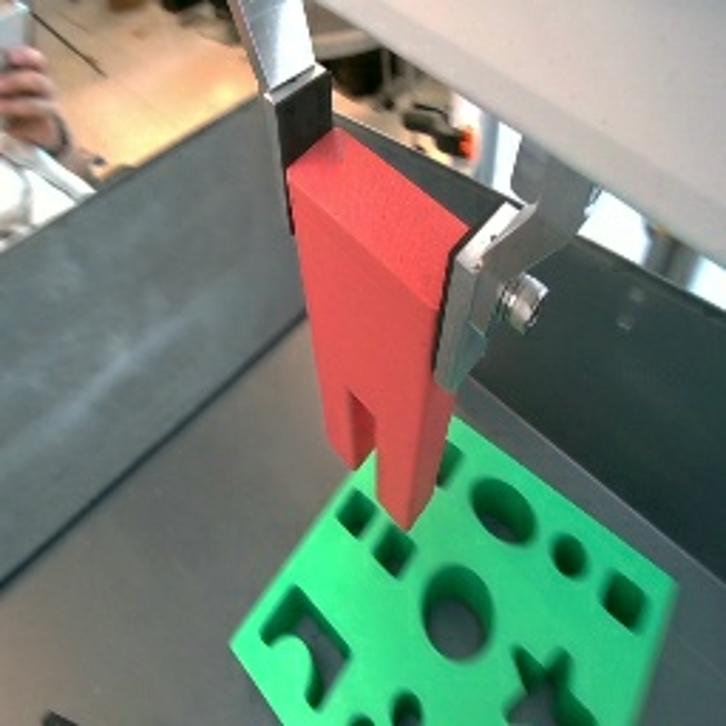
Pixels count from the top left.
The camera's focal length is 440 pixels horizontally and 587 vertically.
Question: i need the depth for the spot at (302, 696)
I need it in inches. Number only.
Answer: 11.8

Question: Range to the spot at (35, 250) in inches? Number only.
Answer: 17.8

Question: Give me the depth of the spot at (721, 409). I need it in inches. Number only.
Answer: 12.3

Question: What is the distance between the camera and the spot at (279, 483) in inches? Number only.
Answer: 17.4

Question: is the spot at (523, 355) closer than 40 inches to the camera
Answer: yes

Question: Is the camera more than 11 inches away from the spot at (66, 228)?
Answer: yes

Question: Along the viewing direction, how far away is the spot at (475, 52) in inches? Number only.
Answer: 2.9

